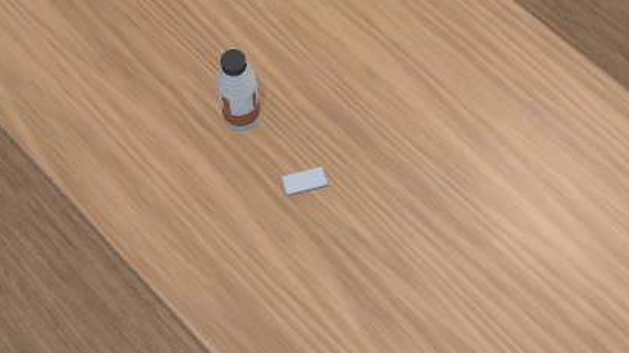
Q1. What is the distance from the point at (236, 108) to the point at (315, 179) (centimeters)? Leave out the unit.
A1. 13

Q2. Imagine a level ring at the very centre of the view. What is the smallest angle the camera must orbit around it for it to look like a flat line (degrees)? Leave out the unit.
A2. 64

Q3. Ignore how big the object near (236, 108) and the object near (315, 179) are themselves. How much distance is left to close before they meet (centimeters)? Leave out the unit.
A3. 8

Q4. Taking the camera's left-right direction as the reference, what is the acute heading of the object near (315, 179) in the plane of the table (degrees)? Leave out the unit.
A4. 15

